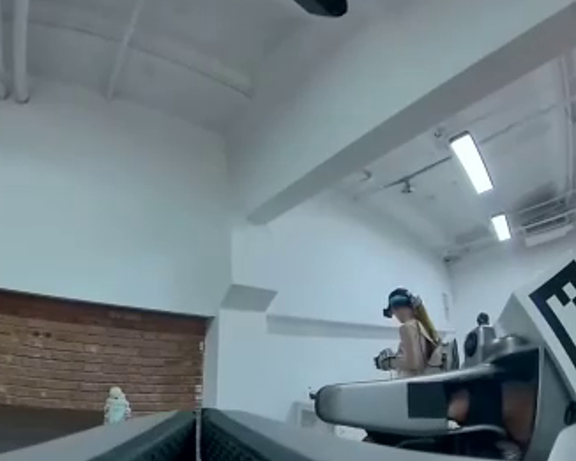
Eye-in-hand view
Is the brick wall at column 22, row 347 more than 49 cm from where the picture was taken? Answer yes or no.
Yes.
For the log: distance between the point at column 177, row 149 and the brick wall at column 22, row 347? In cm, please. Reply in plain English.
A string stretched from the point at column 177, row 149 to the brick wall at column 22, row 347 would measure 199 cm.
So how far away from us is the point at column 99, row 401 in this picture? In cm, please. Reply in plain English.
The distance from the camera to the point at column 99, row 401 is 119 cm.
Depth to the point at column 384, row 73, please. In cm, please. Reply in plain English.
In this image, the depth of the point at column 384, row 73 is roughly 144 cm.
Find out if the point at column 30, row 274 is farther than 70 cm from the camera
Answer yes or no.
Yes.
